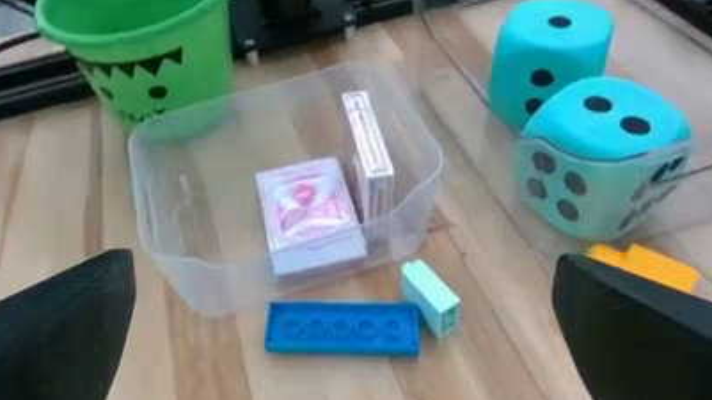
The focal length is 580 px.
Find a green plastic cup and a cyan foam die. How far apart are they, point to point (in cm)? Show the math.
Green plastic cup: pixel (134, 11), depth ≈ 55.6 cm
Cyan foam die: pixel (606, 120), depth ≈ 37.0 cm
Offset in the image plane ≈ 37.6 cm
Depth offset = 55.6 − 37.0 = 18.6 cm
Distance = √(offset in the image plane² + depth offset²) = √(37.6² + 18.6²) = 41.9 cm
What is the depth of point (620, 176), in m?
0.337
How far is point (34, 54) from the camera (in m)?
0.674
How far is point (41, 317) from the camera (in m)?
0.076
